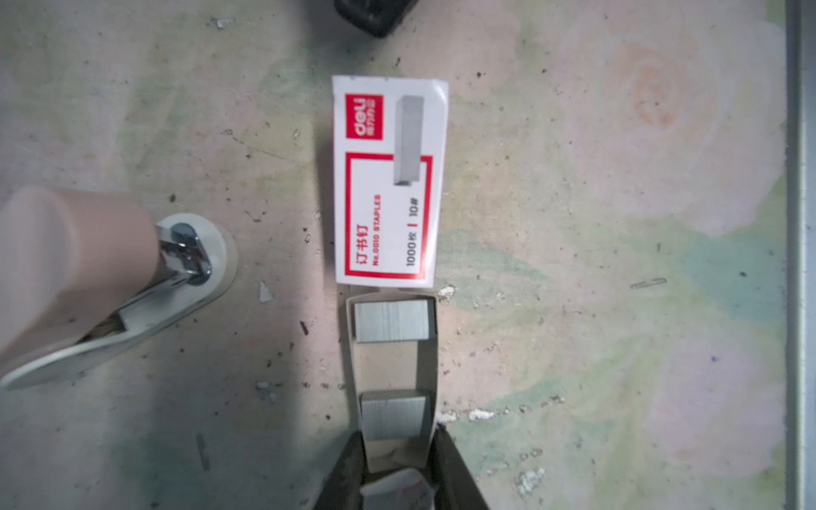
Could the robot's hand less easily wrap fully around the staples near (x=391, y=321) than around the red-and-white box sleeve near (x=388, y=185)? Return JSON.
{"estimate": "no"}

Would it be wrong to call the red-and-white box sleeve near (x=388, y=185) the larger one compared with the staples near (x=391, y=321)? Return JSON.
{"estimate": "no"}

